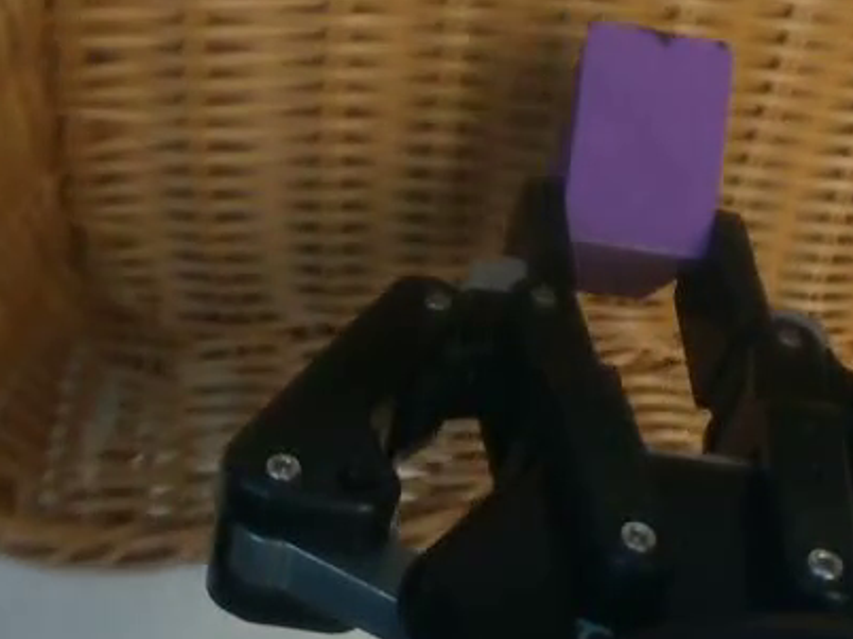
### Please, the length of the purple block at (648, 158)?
4.6 centimeters

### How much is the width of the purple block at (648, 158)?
2.7 centimeters

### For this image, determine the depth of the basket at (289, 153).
27.6 centimeters

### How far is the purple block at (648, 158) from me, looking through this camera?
21.9 centimeters

